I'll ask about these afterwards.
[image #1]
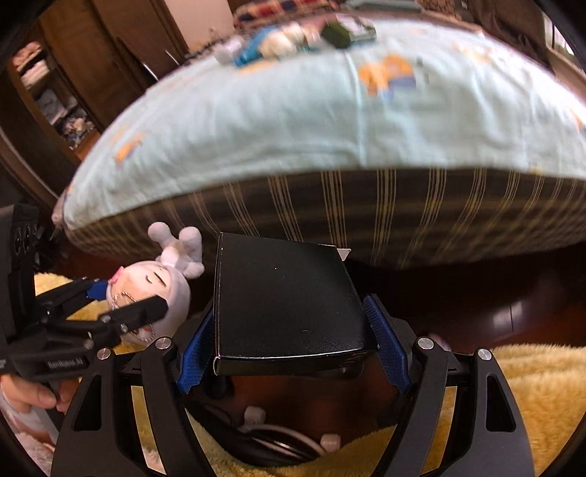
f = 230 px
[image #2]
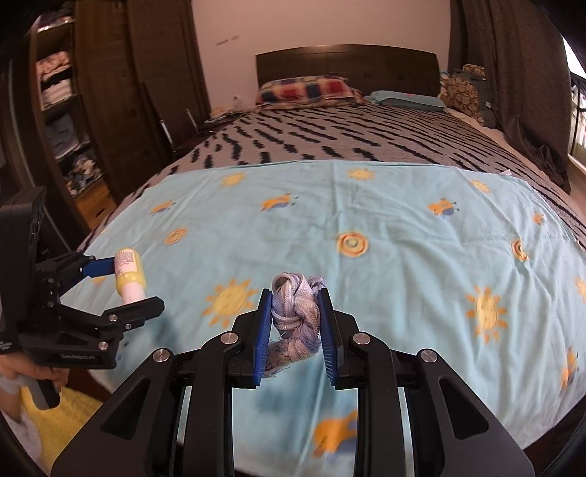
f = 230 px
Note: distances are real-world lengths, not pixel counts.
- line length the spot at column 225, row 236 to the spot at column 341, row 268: 18.5 centimeters
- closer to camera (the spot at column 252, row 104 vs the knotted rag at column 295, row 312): the knotted rag at column 295, row 312
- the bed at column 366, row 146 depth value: 56.4 centimeters
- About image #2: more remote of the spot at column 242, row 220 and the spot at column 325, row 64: the spot at column 325, row 64
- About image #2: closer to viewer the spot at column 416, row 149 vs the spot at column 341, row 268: the spot at column 341, row 268
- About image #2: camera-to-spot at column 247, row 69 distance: 148.2 centimeters
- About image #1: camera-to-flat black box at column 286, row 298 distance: 9.9 centimeters
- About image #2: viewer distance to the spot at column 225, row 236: 33.9 centimeters
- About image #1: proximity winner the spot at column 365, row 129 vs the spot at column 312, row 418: the spot at column 365, row 129
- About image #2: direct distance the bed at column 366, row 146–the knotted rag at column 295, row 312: 57.7 centimeters
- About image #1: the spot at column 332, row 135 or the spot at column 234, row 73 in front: the spot at column 332, row 135
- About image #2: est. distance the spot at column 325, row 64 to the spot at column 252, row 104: 71.0 centimeters
